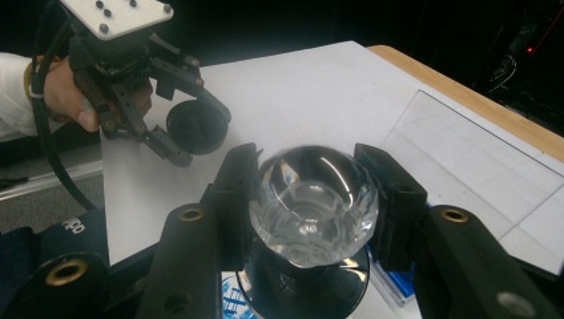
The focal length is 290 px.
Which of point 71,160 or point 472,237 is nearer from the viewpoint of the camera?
point 472,237

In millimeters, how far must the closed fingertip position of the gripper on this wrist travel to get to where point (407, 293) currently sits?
159

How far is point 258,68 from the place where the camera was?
501 mm

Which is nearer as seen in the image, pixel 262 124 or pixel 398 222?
pixel 398 222

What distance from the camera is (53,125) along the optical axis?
0.31 metres

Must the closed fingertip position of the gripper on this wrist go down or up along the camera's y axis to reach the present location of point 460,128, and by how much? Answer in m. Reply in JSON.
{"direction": "up", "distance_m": 0.037}

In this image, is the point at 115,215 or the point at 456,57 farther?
the point at 456,57

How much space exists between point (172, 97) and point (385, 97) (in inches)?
12.46

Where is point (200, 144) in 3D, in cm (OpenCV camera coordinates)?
(-6.8, -1.4, 24.6)

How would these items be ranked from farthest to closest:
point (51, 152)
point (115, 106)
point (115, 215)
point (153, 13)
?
point (51, 152), point (115, 215), point (115, 106), point (153, 13)

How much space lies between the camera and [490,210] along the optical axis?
292mm

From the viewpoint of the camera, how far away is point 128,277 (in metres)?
0.06

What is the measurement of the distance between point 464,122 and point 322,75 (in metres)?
0.28

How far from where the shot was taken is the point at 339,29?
134.6 centimetres

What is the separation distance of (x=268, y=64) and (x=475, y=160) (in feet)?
1.20

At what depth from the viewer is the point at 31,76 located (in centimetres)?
26.7

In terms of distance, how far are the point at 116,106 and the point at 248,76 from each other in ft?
0.89

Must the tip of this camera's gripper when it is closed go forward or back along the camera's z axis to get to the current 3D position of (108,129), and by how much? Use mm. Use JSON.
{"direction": "forward", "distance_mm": 110}

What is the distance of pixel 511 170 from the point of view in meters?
0.23

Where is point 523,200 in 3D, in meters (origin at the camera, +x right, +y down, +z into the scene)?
(0.195, 0.032, 0.230)

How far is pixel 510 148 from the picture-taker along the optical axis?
0.740 ft

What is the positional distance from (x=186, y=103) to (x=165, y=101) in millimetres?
180

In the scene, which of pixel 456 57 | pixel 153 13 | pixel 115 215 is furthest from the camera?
pixel 456 57

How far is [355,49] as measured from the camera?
578mm

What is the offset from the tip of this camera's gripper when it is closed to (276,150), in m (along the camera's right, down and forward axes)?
(-0.015, -0.020, 0.235)

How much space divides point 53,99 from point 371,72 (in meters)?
0.46

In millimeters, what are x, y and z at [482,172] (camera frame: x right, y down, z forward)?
(179, 10, 255)
